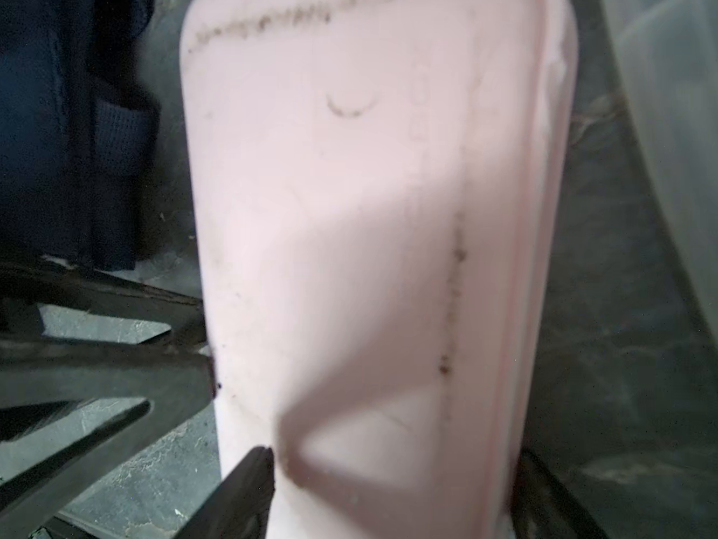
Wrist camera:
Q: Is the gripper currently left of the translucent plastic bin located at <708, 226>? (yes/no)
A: yes
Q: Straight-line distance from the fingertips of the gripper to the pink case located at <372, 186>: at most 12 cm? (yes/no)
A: yes
